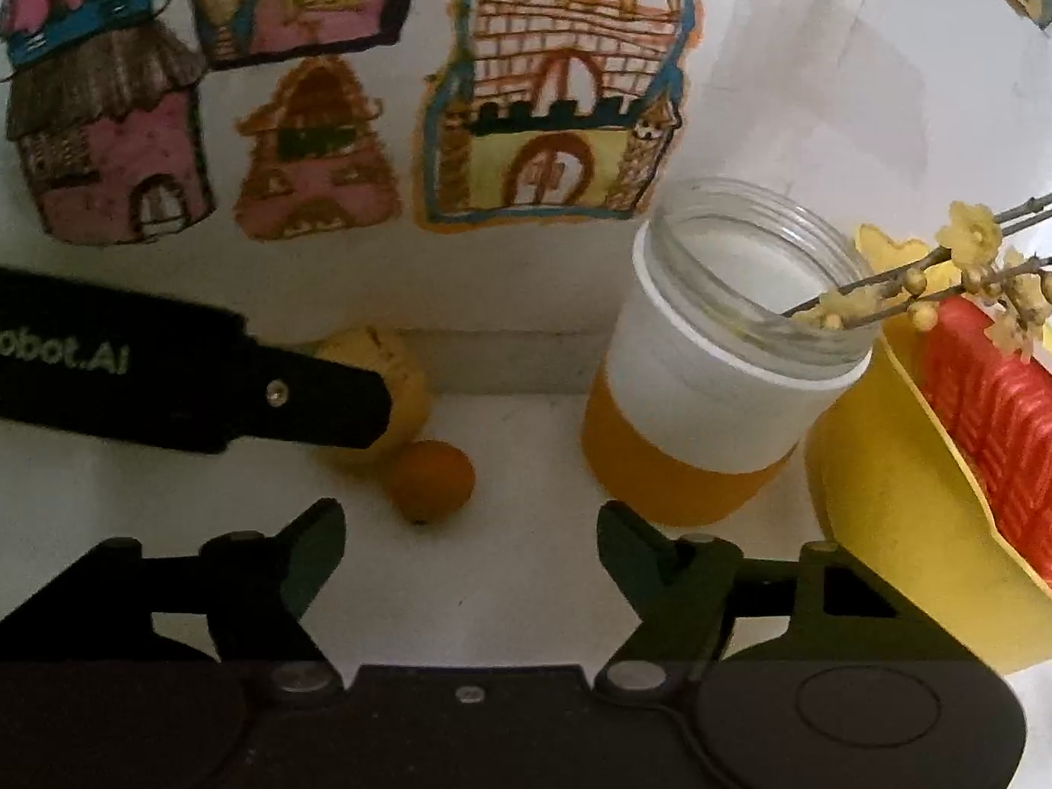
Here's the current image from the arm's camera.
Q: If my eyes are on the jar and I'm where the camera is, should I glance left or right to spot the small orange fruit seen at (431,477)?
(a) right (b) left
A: b
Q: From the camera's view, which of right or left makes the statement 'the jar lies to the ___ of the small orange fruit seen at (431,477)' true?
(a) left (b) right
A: b
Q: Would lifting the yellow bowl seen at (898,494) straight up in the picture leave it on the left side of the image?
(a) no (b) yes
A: a
